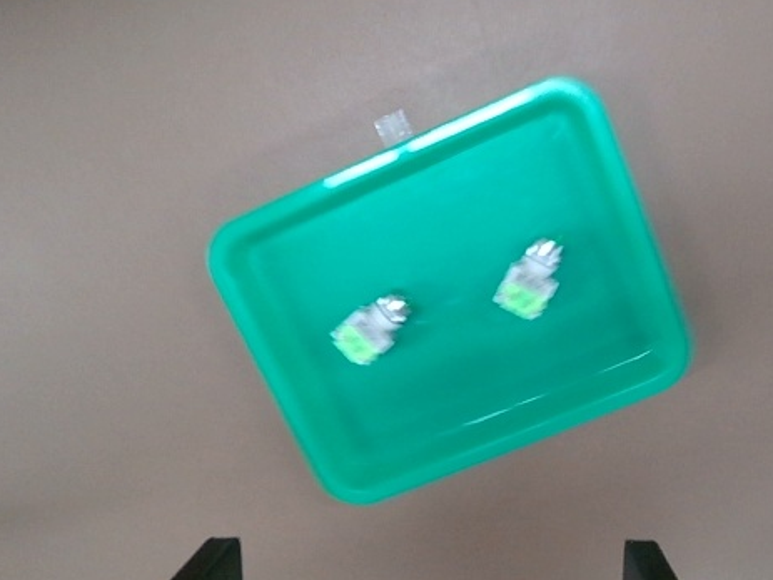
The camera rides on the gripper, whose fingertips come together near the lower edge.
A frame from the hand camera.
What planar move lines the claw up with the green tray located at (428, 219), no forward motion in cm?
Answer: 2.9cm to the left and 10.3cm up.
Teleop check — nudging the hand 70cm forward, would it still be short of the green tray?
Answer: No.
